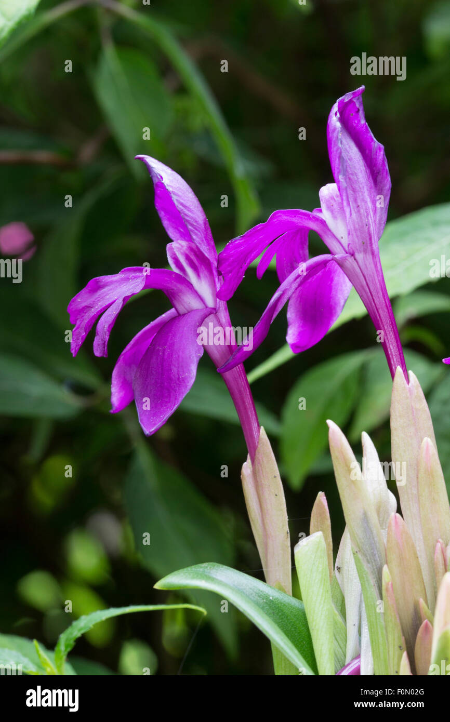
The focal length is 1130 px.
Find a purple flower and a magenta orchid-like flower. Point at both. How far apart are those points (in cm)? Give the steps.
Purple flower: at (175, 329), depth ~ 26.3 cm
Magenta orchid-like flower: at (341, 238), depth ~ 27.0 cm
Gap in the image plane ~ 4.5 cm
Depth gap = 27.0 - 26.3 = 0.7 cm
Distance = sqrt(gap in the image plane**2 + depth gap**2) = sqrt(4.5**2 + 0.7**2) = 4.6 cm
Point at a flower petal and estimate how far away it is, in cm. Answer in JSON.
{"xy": [359, 170], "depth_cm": 26.6}
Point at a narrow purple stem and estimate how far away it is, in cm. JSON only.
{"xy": [237, 385], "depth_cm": 27.3}
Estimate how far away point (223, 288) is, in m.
0.259
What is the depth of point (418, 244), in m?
0.379
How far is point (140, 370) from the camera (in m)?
0.263
